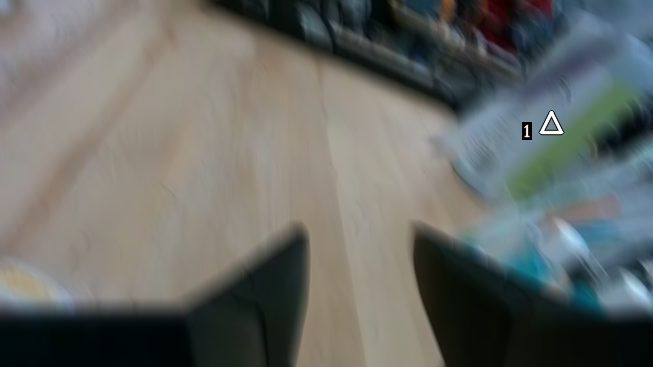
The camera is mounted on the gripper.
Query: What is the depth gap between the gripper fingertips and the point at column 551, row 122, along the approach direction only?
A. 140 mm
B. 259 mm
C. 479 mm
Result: B
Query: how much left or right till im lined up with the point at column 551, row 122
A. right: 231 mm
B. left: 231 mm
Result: A
